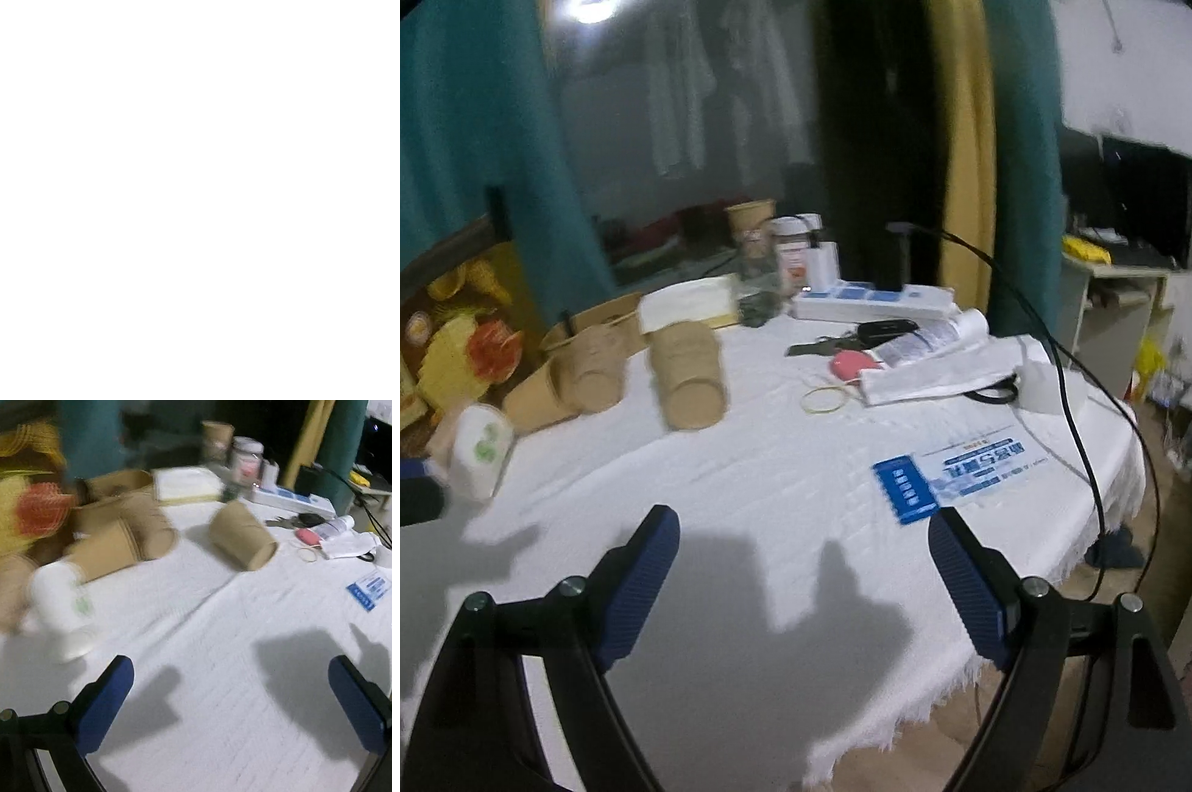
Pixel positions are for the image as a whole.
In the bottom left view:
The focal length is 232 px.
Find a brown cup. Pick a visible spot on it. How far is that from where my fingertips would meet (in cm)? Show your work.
Where the fingertips would meet: at (229, 650), depth ~ 13.1 cm
Brown cup: at (242, 541), depth ~ 29.6 cm
Ahead = object depth - fingertip depth = 29.6 - 13.1 = 16.5 cm
Right of the fingertips ~ 1.6 cm
Down from the fingertips ~ -9.9 cm
Straight-line distance = sqrt(ahead**2 + right**2 + down**2) = sqrt(16.5**2 + 1.6**2 + (-9.9)**2) = 19.3 cm
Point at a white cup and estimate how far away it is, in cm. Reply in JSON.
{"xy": [62, 612], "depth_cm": 17.1}
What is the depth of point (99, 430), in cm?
27.7
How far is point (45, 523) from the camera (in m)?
0.234
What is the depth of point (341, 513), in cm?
102.5
